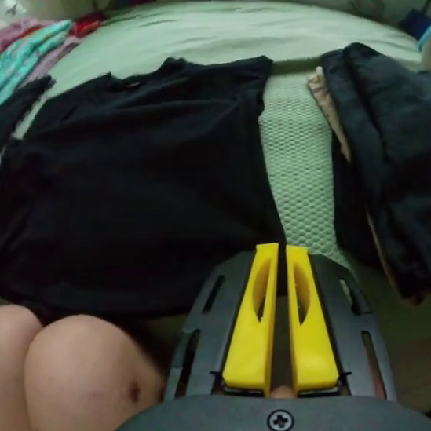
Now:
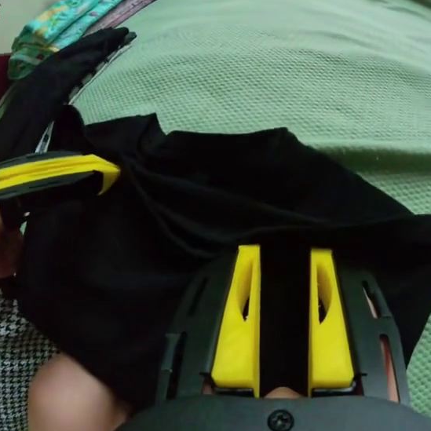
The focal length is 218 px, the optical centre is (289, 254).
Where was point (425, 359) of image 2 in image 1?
[277, 160]
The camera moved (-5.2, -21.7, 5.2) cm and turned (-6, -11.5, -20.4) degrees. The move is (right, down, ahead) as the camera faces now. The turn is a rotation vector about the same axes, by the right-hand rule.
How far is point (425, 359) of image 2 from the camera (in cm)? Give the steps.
Match in image 1: (277, 160)
Lens distortion: too large to triangulate
Estimated depth ≈ 16.6 cm
